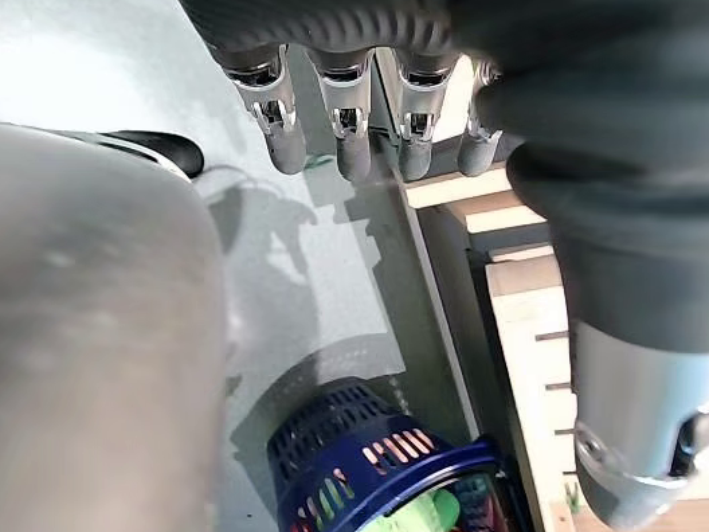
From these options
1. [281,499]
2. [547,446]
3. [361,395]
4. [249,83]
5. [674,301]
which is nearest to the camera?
[674,301]

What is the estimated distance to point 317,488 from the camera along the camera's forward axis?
518 mm

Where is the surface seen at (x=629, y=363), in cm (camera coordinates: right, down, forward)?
(4.1, 1.5, 6.1)

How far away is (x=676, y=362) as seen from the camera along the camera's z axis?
5.6cm

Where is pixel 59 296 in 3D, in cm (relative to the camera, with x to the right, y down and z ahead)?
(-9.1, 1.0, 13.9)

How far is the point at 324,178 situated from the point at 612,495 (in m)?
0.643

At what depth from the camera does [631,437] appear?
6.7cm

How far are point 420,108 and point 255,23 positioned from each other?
0.285 ft

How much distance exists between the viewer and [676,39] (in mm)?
39

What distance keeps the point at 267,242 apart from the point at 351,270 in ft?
0.488

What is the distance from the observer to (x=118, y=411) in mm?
135

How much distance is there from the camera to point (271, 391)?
0.720 metres

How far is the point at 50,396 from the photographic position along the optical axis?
0.389 feet

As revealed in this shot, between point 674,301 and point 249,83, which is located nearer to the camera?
point 674,301

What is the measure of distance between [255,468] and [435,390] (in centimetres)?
36.7

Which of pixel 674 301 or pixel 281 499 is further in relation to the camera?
pixel 281 499

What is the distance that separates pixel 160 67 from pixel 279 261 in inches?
12.08

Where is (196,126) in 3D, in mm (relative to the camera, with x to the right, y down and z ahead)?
(-220, -194, 612)

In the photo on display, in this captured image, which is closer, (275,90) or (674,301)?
(674,301)

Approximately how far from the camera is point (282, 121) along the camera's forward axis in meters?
0.150

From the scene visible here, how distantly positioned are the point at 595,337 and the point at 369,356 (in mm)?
730

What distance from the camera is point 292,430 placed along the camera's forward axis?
0.674 metres

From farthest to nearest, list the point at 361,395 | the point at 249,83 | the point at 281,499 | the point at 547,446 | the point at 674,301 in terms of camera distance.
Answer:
the point at 361,395, the point at 281,499, the point at 547,446, the point at 249,83, the point at 674,301
